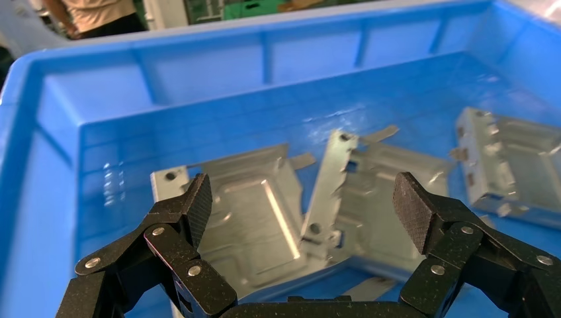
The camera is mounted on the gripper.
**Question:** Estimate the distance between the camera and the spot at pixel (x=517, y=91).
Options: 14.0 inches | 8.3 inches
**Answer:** 14.0 inches

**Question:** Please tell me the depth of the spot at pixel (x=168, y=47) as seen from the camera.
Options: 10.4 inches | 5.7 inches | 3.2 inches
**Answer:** 10.4 inches

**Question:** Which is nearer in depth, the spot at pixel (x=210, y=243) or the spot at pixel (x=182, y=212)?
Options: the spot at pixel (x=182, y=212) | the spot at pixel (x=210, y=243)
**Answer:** the spot at pixel (x=182, y=212)

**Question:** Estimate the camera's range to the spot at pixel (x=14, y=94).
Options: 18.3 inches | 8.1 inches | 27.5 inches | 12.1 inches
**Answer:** 8.1 inches

